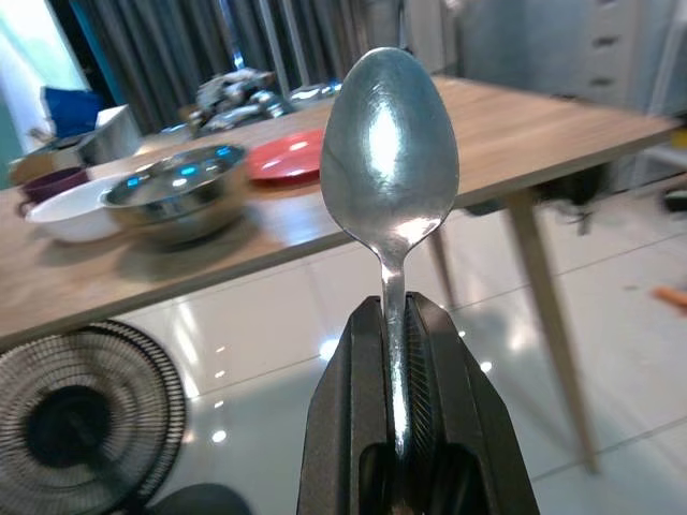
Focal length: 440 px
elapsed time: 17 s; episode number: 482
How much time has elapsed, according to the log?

17 seconds

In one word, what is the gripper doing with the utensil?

Holding

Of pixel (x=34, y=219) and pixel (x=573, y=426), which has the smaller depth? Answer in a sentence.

The nearer one is pixel (x=34, y=219).

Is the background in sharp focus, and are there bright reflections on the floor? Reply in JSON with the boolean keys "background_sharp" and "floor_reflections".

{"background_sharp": false, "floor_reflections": true}

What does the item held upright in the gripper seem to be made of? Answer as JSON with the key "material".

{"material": "metal"}

